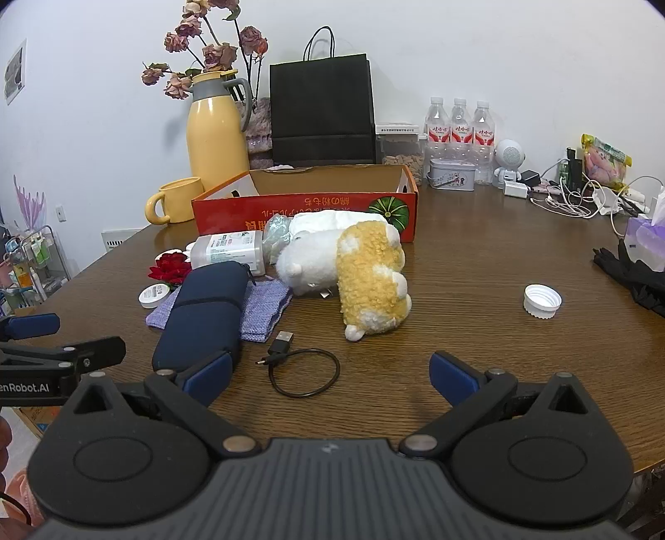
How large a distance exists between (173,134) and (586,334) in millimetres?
1141

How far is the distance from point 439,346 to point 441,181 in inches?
20.99

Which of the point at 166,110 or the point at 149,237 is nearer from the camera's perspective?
the point at 149,237

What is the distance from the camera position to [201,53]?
2.322 ft

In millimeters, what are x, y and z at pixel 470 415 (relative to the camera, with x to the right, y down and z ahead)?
(34, 34, 65)

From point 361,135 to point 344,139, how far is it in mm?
43

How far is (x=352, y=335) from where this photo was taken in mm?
241

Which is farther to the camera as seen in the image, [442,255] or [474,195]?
[474,195]

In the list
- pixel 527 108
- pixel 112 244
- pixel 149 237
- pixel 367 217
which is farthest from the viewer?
pixel 112 244

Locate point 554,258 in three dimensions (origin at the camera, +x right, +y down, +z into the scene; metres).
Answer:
(0.310, -0.027, 0.352)

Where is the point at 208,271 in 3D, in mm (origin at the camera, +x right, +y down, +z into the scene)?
(-124, -7, 297)

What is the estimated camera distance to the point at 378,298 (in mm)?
230

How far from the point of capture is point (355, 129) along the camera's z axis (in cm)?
66.4

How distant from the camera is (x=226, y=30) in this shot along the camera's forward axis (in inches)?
26.11

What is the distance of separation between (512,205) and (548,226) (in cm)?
12.0

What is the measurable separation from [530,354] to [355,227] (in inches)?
7.45

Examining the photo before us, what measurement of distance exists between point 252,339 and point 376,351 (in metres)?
0.10

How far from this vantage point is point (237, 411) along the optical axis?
191 mm

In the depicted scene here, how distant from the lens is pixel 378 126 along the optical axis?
2.000 ft

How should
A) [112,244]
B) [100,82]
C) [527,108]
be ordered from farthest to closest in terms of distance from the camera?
[112,244], [100,82], [527,108]

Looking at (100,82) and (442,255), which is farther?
(100,82)

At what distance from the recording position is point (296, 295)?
0.31m

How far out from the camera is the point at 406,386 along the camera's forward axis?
20.4 cm
